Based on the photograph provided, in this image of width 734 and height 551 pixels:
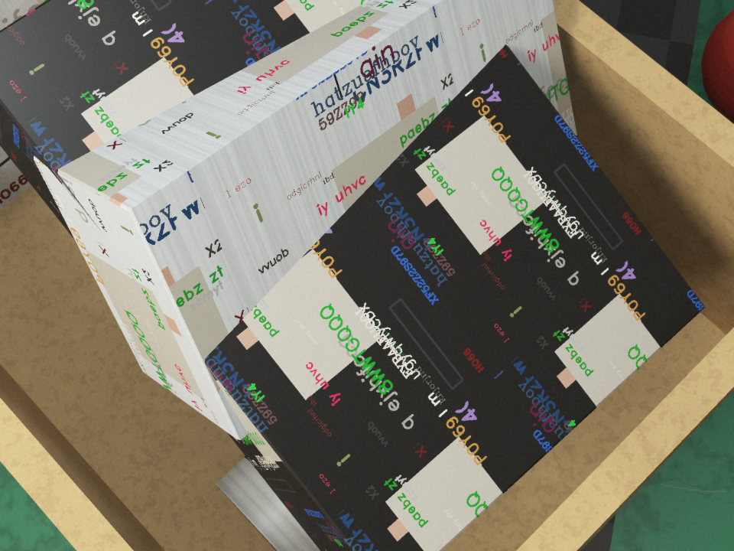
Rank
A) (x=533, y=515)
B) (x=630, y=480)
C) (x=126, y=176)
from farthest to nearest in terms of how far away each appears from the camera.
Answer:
(x=533, y=515)
(x=630, y=480)
(x=126, y=176)

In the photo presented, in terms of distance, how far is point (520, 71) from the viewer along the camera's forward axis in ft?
1.322

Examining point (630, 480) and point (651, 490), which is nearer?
point (630, 480)

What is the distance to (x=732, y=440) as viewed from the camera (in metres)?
0.495

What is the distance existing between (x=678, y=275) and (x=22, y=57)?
0.749ft

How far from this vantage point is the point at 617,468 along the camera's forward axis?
1.223 feet

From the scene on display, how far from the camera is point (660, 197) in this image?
465 millimetres

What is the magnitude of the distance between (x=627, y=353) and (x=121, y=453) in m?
0.224

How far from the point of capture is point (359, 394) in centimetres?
37.1

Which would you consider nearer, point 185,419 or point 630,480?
point 630,480

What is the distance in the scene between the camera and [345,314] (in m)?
0.374

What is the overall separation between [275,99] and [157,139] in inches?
1.48

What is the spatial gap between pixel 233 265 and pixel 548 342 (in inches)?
4.32

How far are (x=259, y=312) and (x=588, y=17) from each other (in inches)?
6.67

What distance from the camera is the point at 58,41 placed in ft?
1.185

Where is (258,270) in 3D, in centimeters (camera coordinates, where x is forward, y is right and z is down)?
(36.2, -3.3, -0.2)

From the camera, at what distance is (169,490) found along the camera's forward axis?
495 mm

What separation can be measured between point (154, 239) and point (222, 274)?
0.028m

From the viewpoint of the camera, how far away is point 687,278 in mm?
498

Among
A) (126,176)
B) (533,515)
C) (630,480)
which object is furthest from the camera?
(533,515)

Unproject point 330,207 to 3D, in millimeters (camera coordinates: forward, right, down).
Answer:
(374, -12, -22)

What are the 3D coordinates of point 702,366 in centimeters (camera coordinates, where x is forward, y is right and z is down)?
(38.3, 10.9, 3.0)
